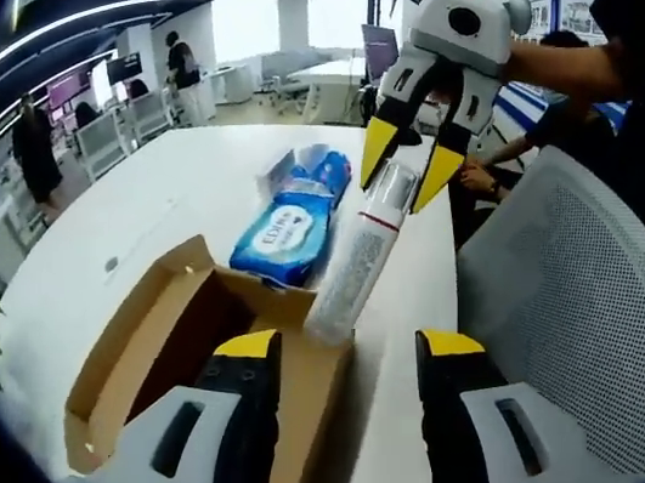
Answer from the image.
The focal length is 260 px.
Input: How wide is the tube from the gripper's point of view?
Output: Around 0.9 inches across.
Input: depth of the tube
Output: Close to 5.7 inches.
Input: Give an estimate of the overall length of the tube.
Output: Around 4.6 inches long.
